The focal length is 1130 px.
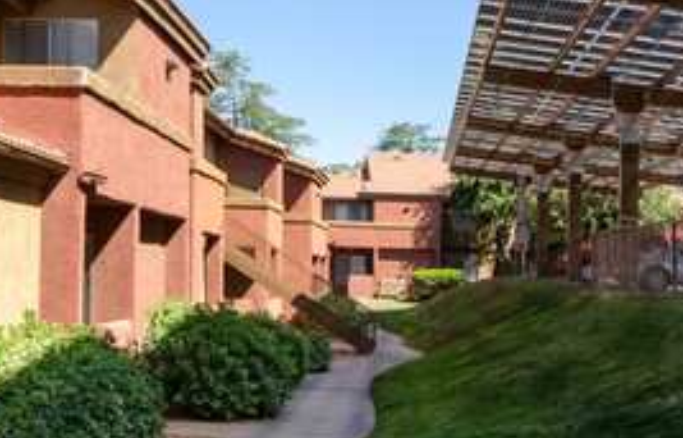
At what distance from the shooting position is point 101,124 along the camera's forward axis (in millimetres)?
15433

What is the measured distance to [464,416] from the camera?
14718 mm

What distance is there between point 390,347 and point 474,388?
598 inches

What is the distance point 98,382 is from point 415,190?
5297 cm

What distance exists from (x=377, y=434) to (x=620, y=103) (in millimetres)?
14503

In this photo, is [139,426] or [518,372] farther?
[518,372]

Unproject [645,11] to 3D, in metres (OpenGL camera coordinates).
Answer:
(5.32, 3.62, -19.54)

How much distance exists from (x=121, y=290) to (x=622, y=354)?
24.8ft

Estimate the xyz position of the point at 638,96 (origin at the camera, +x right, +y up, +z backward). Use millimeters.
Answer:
(7047, 2922, -26653)

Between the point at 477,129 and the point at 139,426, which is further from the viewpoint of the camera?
the point at 477,129

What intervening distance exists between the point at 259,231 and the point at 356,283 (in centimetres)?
3217

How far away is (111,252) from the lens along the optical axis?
688 inches

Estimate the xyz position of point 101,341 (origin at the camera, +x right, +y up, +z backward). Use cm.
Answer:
(-280, -142, -1328)

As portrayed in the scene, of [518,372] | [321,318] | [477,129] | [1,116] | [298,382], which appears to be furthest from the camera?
[477,129]

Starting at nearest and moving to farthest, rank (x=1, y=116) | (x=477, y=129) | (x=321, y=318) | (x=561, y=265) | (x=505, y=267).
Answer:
(x=1, y=116)
(x=321, y=318)
(x=477, y=129)
(x=561, y=265)
(x=505, y=267)

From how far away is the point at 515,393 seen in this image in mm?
15337

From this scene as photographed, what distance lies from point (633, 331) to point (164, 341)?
696cm

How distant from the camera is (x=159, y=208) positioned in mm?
19067

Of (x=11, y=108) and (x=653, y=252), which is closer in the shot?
(x=11, y=108)

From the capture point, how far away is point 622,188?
28.8 m

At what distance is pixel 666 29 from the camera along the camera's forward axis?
20914 millimetres

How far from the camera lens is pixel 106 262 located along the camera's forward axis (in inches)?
688

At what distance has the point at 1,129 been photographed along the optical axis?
14016 millimetres
